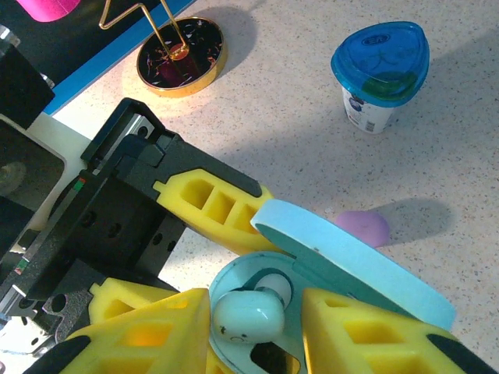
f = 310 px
If each object's y is its pixel distance from the top edge of the image, which is farther from zero, the blue-lidded cup located at column 380, row 62 or the lilac earbud located at column 362, row 227?

the lilac earbud

After turning the picture upside down, would the blue-lidded cup located at column 380, row 62 end up nearer the top edge than the lilac earbud located at column 362, row 227?

no

Seen from the wrist camera, should the robot steer its gripper left or right to retreat from the blue-lidded cup located at column 380, row 62?

left

